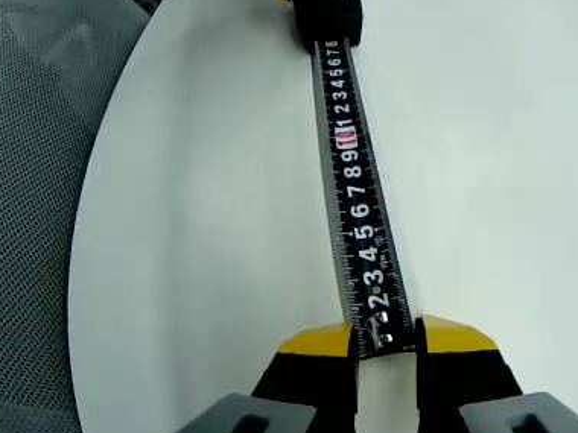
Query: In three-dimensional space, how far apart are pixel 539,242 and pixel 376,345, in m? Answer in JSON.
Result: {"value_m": 0.092}
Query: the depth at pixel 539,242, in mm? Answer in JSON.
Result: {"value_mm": 119}
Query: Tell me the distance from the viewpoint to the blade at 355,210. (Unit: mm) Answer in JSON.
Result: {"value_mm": 141}
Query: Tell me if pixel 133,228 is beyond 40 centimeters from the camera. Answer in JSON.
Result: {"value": false}
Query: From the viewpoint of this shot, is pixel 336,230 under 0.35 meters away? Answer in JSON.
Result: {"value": true}
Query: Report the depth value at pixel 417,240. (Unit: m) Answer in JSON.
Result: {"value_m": 0.139}
